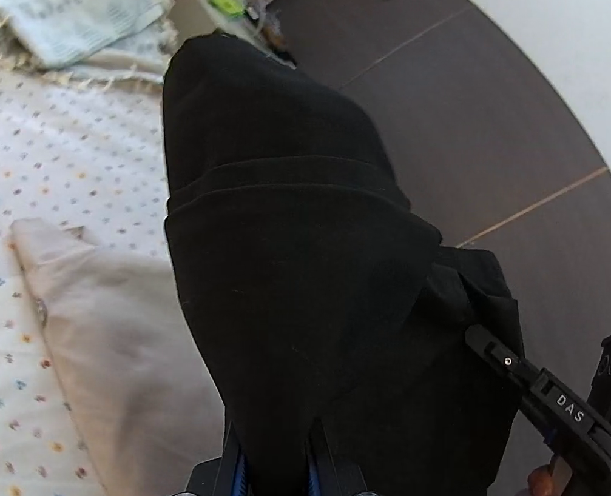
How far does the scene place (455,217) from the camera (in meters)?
1.145

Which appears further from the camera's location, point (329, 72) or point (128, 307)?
point (329, 72)

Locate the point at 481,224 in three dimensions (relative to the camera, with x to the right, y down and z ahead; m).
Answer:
(0.556, -0.097, 1.100)

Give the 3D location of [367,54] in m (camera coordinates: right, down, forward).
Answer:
(0.250, -0.772, 1.317)

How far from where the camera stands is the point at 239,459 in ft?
0.279

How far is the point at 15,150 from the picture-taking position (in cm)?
29.9

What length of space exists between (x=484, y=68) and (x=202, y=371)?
51.42 inches

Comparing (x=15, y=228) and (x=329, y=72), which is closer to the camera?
(x=15, y=228)

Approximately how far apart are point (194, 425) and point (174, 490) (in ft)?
0.194

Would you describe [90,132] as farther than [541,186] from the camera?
No

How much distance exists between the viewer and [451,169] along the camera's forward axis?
1.156m

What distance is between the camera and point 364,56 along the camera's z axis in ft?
4.341

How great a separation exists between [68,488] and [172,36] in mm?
834

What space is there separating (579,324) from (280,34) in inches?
60.09

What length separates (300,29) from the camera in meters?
1.473

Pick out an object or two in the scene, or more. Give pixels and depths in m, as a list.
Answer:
- black garment [301,276]: 0.101 m

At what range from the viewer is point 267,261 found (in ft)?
0.330

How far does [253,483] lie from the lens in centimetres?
8.8
